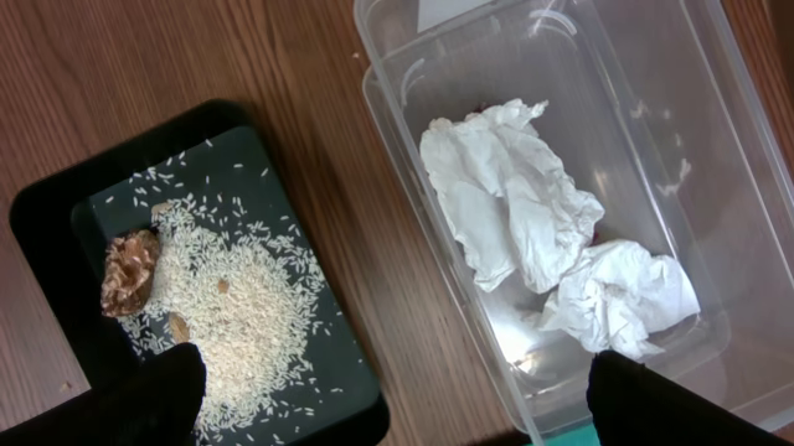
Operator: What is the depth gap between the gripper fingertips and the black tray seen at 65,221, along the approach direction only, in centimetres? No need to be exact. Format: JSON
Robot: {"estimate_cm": 21}
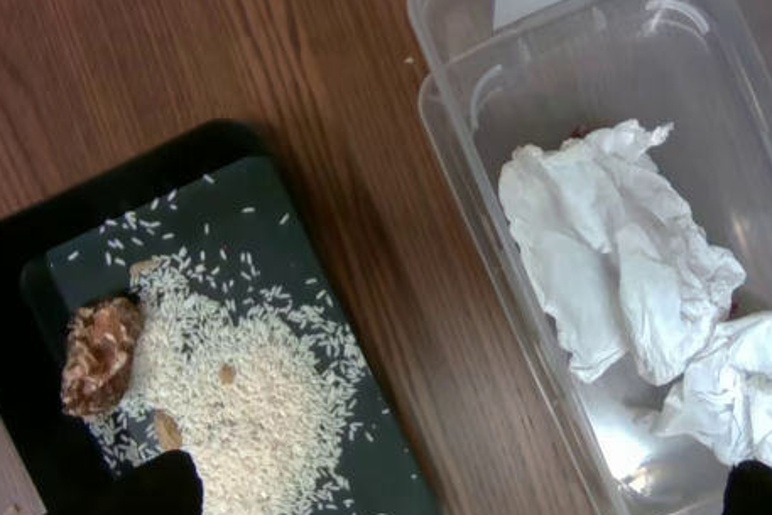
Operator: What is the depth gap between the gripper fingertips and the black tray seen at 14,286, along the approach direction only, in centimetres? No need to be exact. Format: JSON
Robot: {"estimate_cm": 21}
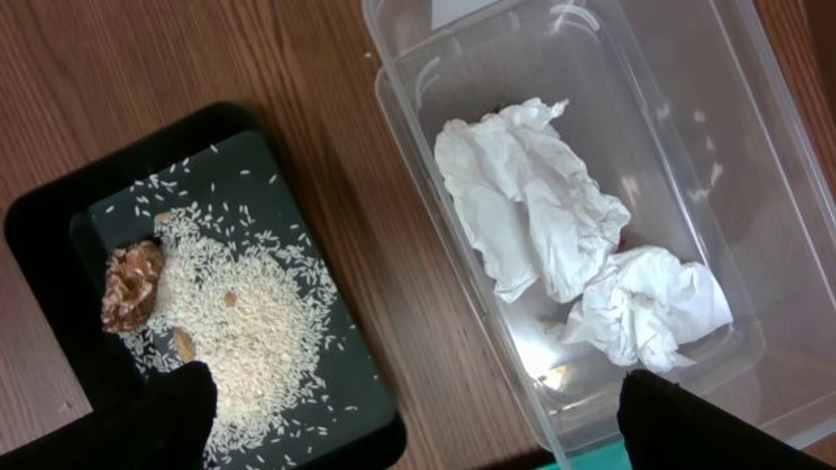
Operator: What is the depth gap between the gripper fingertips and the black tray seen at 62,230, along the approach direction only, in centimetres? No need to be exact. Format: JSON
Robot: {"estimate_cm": 21}
